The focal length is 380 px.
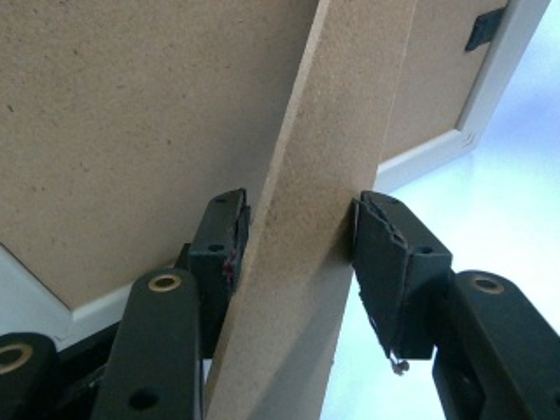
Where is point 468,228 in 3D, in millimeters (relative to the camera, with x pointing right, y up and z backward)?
(101, -10, -208)

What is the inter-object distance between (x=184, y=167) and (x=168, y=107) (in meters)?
0.03

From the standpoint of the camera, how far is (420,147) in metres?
0.21

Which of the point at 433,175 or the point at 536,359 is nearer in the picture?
the point at 536,359

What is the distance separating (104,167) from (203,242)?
6.6 centimetres

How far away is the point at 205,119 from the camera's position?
0.443ft

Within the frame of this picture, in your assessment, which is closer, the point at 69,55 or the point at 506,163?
the point at 69,55

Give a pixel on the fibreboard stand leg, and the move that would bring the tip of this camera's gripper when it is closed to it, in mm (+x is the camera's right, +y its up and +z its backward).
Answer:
[317,210], offset (3, 7, 25)

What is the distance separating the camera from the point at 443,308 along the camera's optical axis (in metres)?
0.07

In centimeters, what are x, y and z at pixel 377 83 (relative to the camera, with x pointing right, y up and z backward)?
(2.6, 3.4, -10.2)

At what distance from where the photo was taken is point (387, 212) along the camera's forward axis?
0.09 m

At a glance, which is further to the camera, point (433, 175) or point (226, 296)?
point (433, 175)

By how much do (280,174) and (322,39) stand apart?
3.3 centimetres

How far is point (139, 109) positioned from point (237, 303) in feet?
0.25

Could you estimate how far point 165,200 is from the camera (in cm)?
14.8

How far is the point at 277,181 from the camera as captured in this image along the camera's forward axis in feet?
0.26

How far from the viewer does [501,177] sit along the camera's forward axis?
226 millimetres

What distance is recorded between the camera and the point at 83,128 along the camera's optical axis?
4.47 inches
